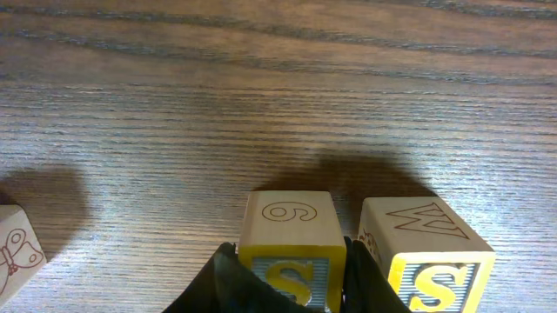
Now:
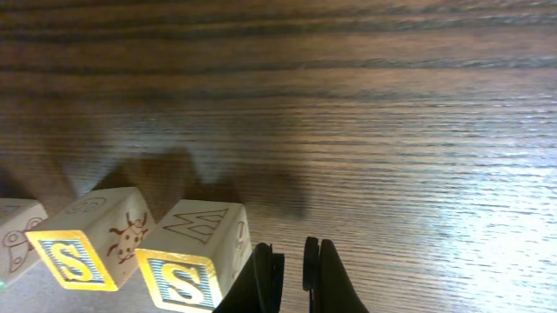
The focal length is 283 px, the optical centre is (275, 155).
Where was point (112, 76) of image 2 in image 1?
[351, 45]
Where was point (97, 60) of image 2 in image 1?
[339, 24]
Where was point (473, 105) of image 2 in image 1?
out of view
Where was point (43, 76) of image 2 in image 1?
[243, 37]
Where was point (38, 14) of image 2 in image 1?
out of view
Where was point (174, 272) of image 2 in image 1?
[433, 276]
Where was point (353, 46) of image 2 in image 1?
out of view
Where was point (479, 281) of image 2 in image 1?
out of view
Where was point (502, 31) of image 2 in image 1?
out of view
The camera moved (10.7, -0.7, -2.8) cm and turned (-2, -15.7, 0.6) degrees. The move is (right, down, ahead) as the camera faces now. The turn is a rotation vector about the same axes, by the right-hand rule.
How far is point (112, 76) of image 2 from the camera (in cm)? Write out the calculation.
In image 1: (351, 45)
Lens distortion: small
With the camera's turn undone = (351, 45) rotated by (2, 15.7, -0.6) degrees = (444, 18)
Shift in x = 444 - 112 = 332 px
Pixels from centre = 444 - 275 = 169 px
Depth = (focal length × move right - pixels from centre × move ahead) / shift = (283 × 10.7 - 169 × (-2.8)) / 332 = (3028.1 - (-473.2)) / 332 = 3501.3 / 332 = 10.5 cm
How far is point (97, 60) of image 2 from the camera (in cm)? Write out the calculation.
In image 1: (339, 24)
Lens distortion: small
With the camera's turn undone = (339, 24) rotated by (2, 15.7, -0.6) degrees = (429, -5)
Shift in x = 429 - 97 = 332 px
Pixels from centre = 429 - 275 = 154 px
Depth = (focal length × move right - pixels from centre × move ahead) / shift = (283 × 10.7 - 154 × (-2.8)) / 332 = (3028.1 - (-431.2)) / 332 = 3459.3 / 332 = 10.4 cm
